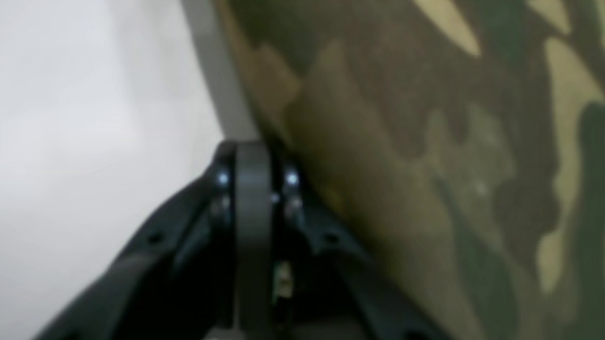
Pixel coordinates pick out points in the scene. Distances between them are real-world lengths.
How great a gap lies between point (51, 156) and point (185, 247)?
47 millimetres

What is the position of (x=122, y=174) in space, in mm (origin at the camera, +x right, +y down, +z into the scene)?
(-45, 1, 105)

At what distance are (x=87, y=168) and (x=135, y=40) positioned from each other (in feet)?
0.113

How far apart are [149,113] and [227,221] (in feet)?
0.121

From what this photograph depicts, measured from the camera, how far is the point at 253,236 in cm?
9.2

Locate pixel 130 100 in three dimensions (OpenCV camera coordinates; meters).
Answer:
(-0.043, -0.017, 0.107)

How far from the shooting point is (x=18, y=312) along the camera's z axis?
3.84 inches

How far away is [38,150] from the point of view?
0.101m

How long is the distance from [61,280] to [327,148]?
0.073 metres

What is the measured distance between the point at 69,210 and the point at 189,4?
6.0cm

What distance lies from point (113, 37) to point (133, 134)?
0.98 inches

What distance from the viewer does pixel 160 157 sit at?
0.351 ft

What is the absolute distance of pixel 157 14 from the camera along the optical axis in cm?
10.9

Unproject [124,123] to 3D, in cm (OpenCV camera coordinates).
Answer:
(-4.5, -1.2, 10.6)

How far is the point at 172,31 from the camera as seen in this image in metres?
0.110

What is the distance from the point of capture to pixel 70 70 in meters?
0.105

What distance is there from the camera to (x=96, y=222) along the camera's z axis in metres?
0.103

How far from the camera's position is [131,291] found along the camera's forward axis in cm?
6.7
